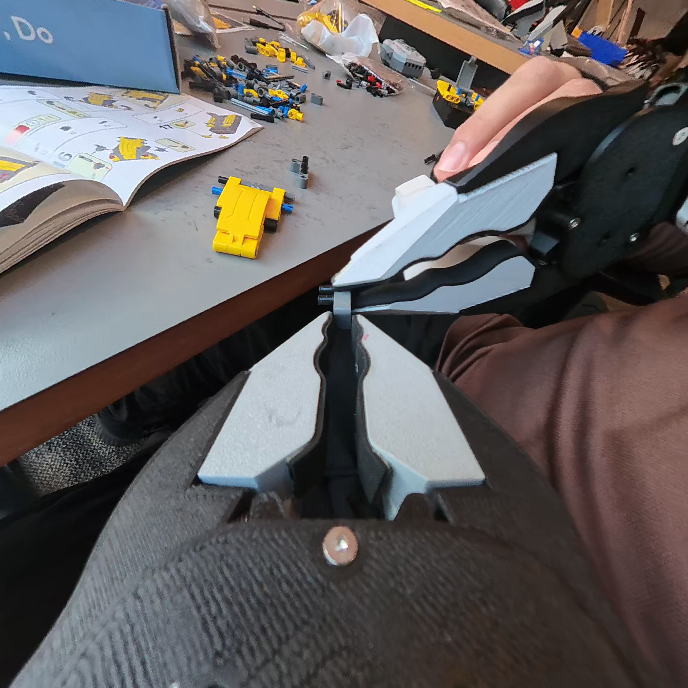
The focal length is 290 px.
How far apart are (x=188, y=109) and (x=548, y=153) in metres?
0.306

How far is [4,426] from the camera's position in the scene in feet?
0.351

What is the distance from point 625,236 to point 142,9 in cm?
37.4

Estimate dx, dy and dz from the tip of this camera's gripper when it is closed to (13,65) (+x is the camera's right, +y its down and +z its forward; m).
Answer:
(-0.250, -0.195, 0.066)

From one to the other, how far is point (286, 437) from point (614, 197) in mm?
167

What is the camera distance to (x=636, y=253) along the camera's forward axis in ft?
0.811

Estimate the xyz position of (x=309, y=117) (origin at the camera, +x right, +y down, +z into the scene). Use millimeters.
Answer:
(-40, -260, 332)

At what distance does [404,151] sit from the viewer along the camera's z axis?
1.126 ft

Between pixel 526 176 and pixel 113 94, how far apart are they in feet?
1.099

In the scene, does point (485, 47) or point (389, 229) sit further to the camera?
point (485, 47)

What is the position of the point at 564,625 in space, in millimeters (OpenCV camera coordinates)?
(32, 41, 41)

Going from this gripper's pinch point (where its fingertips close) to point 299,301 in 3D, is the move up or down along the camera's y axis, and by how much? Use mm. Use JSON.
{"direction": "up", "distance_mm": 27}

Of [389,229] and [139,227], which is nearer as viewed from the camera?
[389,229]

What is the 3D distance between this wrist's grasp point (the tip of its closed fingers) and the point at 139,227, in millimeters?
132

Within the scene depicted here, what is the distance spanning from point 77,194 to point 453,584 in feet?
0.703

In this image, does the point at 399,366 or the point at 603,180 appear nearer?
the point at 399,366

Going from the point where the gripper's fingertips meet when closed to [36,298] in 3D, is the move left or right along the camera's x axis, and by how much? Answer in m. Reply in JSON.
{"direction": "left", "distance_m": 0.137}

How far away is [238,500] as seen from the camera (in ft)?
0.197

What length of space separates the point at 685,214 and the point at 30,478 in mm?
1004

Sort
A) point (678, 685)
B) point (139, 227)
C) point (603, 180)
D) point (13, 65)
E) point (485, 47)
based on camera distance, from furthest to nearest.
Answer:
point (485, 47) > point (13, 65) > point (139, 227) > point (603, 180) > point (678, 685)

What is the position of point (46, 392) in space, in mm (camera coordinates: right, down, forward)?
(-114, 19, 111)

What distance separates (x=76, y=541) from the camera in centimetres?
20.2

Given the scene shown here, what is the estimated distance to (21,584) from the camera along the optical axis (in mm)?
182

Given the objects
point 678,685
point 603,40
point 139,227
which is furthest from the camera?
point 603,40

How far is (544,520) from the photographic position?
0.057 meters

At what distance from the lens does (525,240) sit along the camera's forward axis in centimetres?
15.8

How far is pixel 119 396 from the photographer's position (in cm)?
14.1
